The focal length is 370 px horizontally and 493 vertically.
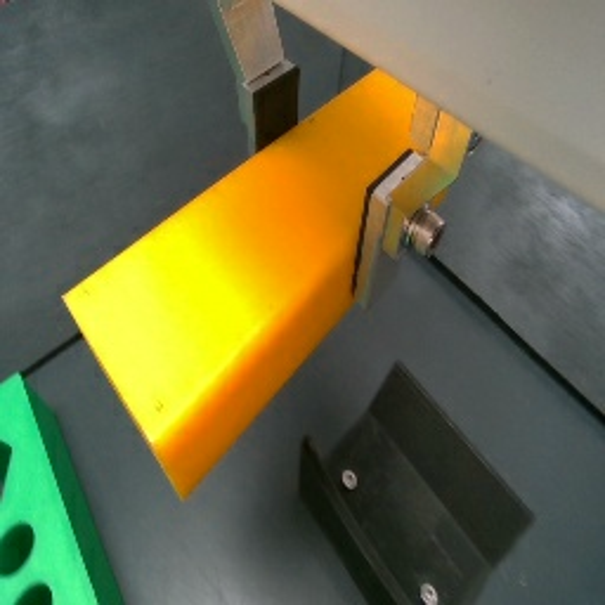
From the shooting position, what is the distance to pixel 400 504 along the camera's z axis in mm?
273

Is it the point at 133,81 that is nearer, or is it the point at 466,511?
the point at 466,511

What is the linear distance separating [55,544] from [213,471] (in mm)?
107

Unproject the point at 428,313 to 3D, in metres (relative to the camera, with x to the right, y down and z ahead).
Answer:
(0.132, 0.006, 0.365)

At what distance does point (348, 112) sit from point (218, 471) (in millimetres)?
227

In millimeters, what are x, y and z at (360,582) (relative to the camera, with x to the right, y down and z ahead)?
(43, 139, 245)

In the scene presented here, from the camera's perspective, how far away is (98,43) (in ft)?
1.087

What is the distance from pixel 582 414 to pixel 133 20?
485 mm

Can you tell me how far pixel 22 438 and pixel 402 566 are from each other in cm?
26.8

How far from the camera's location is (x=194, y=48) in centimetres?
37.1

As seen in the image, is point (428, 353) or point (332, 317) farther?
point (428, 353)

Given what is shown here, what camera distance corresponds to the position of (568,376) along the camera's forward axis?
1.054ft

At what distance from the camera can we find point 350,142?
138 mm

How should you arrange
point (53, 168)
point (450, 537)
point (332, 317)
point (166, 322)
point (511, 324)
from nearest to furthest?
1. point (166, 322)
2. point (332, 317)
3. point (450, 537)
4. point (53, 168)
5. point (511, 324)

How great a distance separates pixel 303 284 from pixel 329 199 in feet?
0.095

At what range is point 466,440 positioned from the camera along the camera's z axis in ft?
0.872

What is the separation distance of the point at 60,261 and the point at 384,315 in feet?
0.989

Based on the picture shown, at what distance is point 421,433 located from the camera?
0.928 ft

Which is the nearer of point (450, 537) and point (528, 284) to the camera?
point (450, 537)

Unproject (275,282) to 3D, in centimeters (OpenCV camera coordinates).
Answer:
(-0.6, -0.5, 10.5)

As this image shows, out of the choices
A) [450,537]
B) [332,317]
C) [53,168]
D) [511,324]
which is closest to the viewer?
[332,317]

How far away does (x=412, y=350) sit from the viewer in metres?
0.345

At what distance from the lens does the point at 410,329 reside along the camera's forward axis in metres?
0.356
